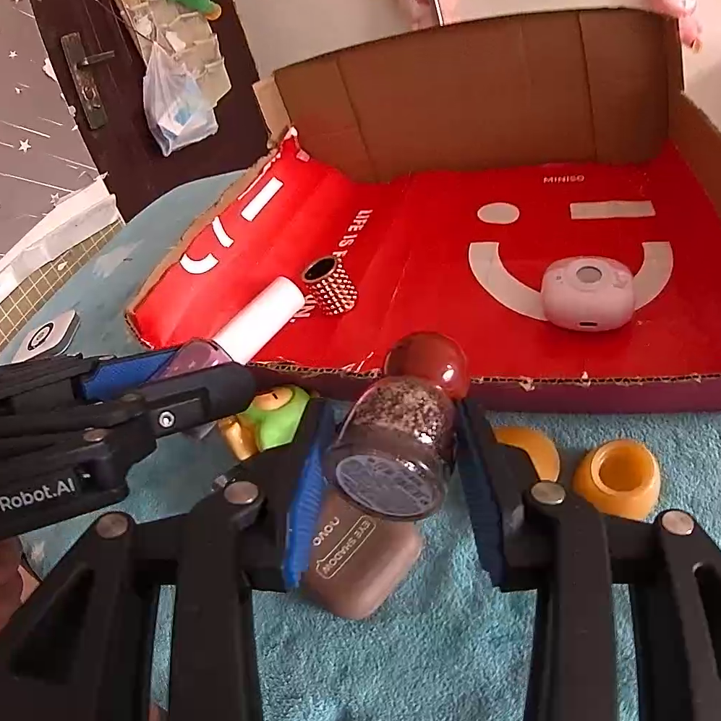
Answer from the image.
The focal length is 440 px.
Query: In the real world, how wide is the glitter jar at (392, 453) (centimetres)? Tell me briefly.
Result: Somewhere near 2.7 cm.
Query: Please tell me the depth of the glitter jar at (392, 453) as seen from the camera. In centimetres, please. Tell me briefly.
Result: Roughly 9.4 cm from the viewpoint.
